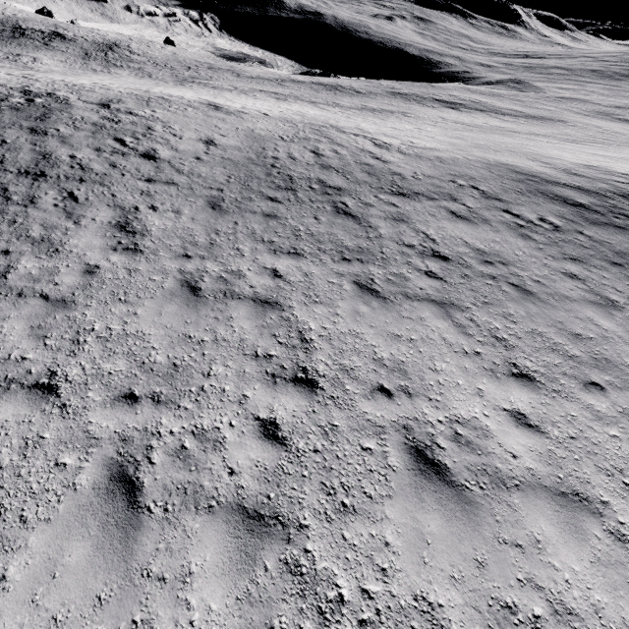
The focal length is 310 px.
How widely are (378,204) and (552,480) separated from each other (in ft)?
29.9

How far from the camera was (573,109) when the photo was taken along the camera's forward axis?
162 ft

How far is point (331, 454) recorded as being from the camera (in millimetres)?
4512

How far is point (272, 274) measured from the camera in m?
7.69

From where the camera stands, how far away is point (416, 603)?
132 inches

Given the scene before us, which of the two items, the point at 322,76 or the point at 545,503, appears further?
the point at 322,76

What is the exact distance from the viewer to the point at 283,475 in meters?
4.25

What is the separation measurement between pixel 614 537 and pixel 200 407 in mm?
5807

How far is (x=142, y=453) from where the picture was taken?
4.31m

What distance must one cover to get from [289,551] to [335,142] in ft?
57.7

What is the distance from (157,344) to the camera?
5781 millimetres

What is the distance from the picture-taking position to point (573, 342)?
6.75m

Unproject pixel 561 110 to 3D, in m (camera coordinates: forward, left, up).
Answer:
(47.81, -37.58, 31.00)

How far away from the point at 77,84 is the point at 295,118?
1557cm

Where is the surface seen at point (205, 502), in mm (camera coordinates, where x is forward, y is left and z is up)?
(3922, 1354, -2347)

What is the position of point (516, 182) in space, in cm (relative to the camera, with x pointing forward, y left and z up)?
(1394, -895, 586)

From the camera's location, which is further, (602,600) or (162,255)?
(162,255)

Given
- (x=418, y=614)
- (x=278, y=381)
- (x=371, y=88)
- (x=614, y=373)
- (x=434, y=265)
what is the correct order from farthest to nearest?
(x=371, y=88)
(x=434, y=265)
(x=614, y=373)
(x=278, y=381)
(x=418, y=614)

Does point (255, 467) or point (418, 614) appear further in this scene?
point (255, 467)

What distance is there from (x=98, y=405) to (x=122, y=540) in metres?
2.04

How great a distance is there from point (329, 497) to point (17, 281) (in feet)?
25.3

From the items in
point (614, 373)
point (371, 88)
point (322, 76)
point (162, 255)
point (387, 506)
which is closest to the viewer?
point (387, 506)

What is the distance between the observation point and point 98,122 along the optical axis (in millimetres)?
14680
